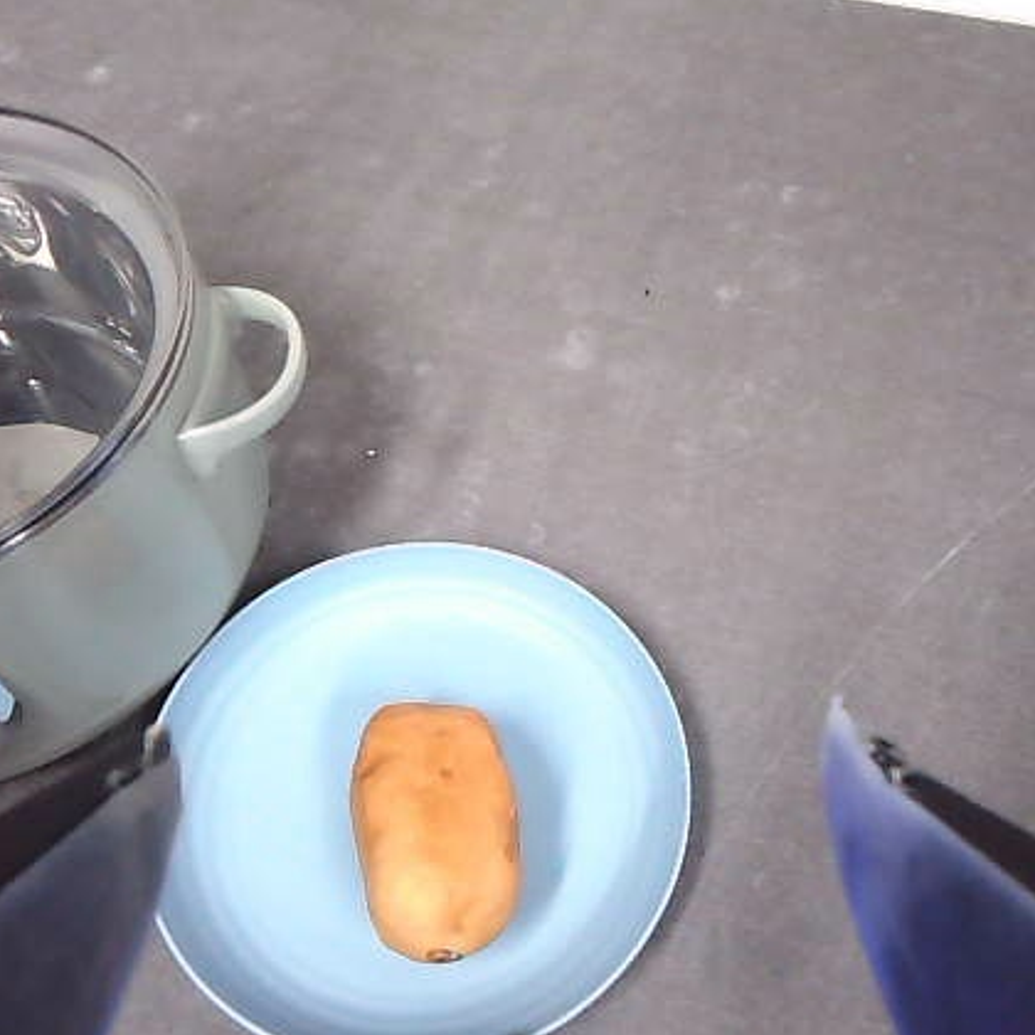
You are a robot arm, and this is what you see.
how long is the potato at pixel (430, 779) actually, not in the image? Approx. 0.084 m.
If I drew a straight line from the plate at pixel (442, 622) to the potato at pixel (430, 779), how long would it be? Approx. 0.101 m.
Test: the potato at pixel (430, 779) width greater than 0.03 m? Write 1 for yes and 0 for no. 1
